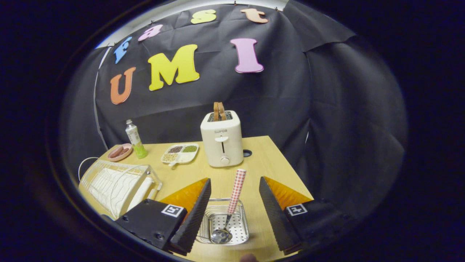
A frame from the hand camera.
True or false: from the camera, it is false that the white toaster at pixel (222, 133) is left of the small bottle at pixel (136, 138)?

true

Suppose two grippers wait at opposite side edges of the image. Which one, left or right, has the longer reach to the small bottle at pixel (136, 138)?

right

